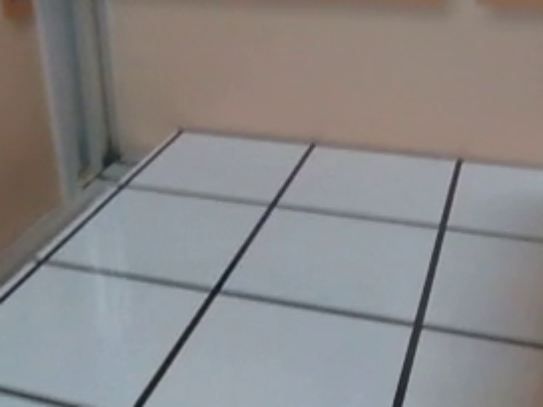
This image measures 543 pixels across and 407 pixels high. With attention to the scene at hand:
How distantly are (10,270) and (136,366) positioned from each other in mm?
137

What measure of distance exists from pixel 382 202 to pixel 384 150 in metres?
0.078

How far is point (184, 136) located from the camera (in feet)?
1.892

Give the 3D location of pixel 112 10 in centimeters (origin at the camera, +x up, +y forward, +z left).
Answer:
(13.6, 56.4, 11.3)

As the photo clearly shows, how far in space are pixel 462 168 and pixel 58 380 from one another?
1.007 feet

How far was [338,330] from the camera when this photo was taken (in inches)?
14.27

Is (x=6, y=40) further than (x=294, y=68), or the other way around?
(x=294, y=68)

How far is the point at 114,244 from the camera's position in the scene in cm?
43.5

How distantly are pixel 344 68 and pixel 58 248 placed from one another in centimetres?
22.5

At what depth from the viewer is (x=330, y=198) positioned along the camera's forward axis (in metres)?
0.486

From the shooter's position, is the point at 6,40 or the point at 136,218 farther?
the point at 6,40

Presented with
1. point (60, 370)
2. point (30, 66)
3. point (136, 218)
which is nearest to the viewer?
point (60, 370)

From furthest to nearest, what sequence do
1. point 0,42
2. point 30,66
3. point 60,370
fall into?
point 30,66 > point 0,42 > point 60,370

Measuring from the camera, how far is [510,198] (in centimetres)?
48.5

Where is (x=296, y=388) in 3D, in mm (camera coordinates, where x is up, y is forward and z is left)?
(-77, 325, -10)

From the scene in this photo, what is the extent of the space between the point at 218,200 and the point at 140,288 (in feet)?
0.348

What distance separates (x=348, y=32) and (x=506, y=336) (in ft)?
0.797

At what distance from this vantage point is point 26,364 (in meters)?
0.337

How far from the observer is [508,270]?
0.411m

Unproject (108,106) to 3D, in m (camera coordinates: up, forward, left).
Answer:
(0.072, 0.589, 0.122)

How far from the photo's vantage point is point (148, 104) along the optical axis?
0.587 meters

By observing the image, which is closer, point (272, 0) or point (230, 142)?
point (272, 0)

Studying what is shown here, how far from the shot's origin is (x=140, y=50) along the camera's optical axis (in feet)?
1.874
